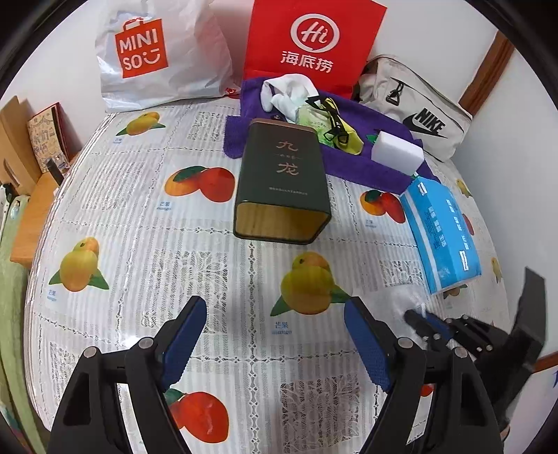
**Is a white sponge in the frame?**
Yep

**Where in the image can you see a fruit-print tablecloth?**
(156, 244)

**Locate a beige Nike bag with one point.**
(418, 112)

